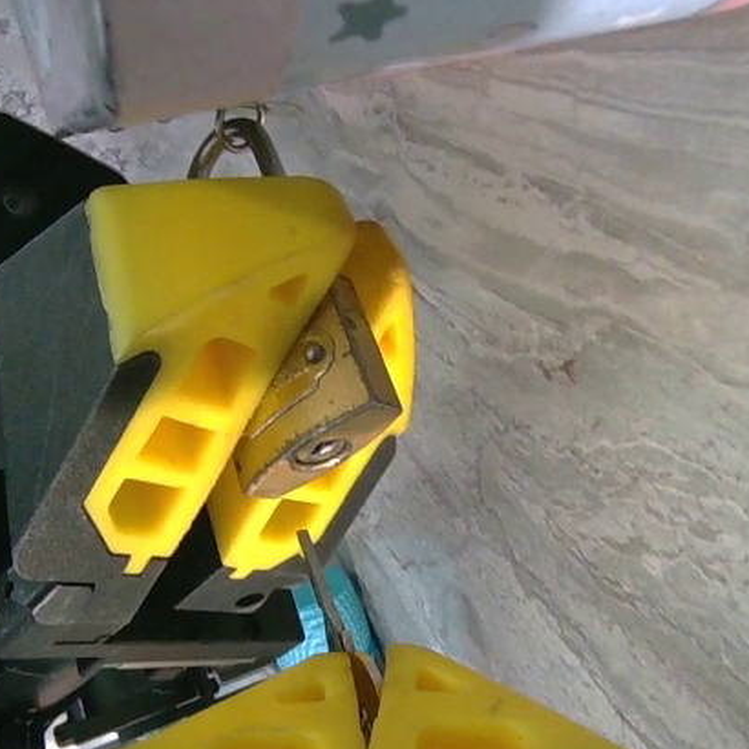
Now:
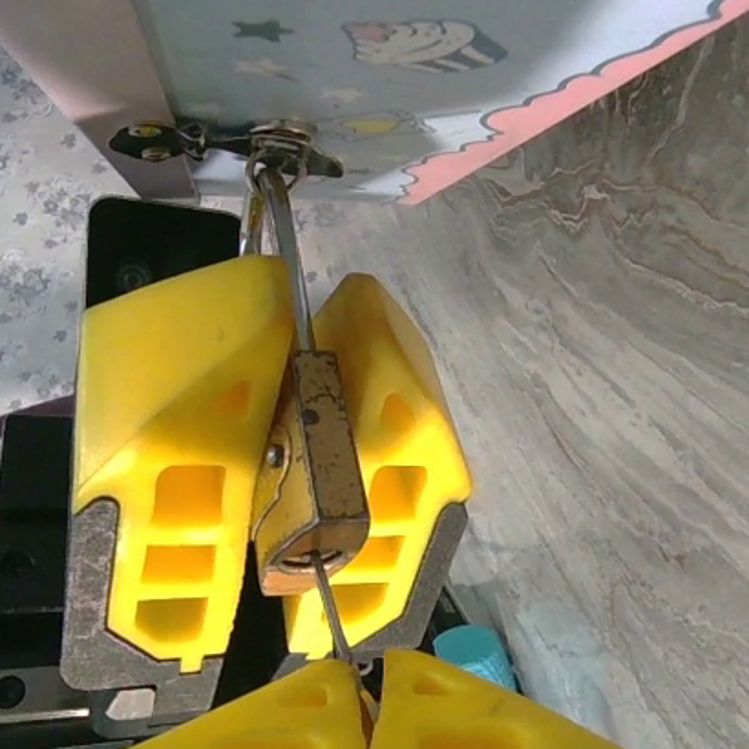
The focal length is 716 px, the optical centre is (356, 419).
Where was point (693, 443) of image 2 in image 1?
[585, 179]
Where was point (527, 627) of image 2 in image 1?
[378, 552]
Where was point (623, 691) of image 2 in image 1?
[494, 585]
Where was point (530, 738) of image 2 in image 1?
on the gripper
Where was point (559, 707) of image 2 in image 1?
[418, 637]
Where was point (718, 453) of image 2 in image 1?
[623, 173]
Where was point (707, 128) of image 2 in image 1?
out of view
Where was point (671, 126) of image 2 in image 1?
out of view
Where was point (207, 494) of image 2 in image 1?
moved
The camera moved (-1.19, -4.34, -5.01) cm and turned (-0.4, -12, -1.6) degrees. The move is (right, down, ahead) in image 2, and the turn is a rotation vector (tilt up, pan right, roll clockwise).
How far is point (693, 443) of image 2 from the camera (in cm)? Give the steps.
Same point in image 1: (585, 179)
Lens distortion: small
With the camera's turn undone = (585, 179) rotated by (0.4, 12, 1.6) degrees = (774, 159)
Parallax in y = 159 − 443 = -284 px
Pixels from centre = 159 − 419 = -260 px
Depth = (focal length × move down − pixels from centre × move ahead) / parallax = (716 × (-4.34) − (-260) × (-5.01)) / (-284) = (-3107.44 − 1302.6) / (-284) = -4410.04 / (-284) = 15.5 cm
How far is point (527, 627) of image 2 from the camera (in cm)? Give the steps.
Same point in image 1: (378, 552)
Lens distortion: small
With the camera's turn undone = (378, 552) rotated by (0.4, 12, 1.6) degrees = (527, 553)
Parallax in y = 553 − 627 = -74 px
Pixels from centre = 553 − 419 = 134 px
Depth = (focal length × move down − pixels from centre × move ahead) / parallax = (716 × (-4.34) − 134 × (-5.01)) / (-74) = (-3107.44 − (-671.34)) / (-74) = -2436.1 / (-74) = 32.9 cm
